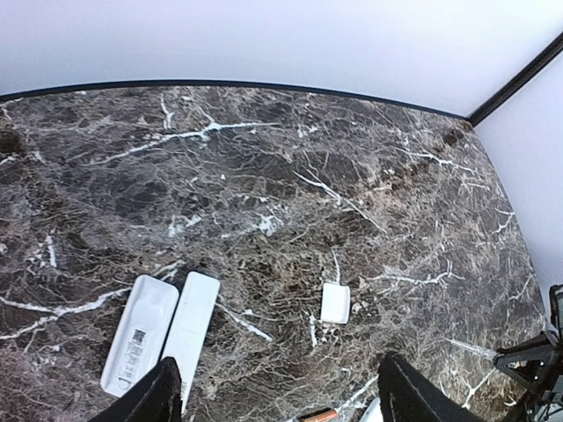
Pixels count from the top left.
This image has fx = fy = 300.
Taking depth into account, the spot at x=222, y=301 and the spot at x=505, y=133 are 906 millimetres apart.
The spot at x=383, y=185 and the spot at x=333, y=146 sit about 106 millimetres from each other.
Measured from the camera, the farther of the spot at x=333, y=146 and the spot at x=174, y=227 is the spot at x=333, y=146.
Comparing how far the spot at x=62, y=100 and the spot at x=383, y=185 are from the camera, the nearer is the spot at x=62, y=100.
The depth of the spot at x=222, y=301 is 323 millimetres.
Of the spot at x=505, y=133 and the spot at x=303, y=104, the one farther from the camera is the spot at x=505, y=133.
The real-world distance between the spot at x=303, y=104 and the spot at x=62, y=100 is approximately 392 millimetres.
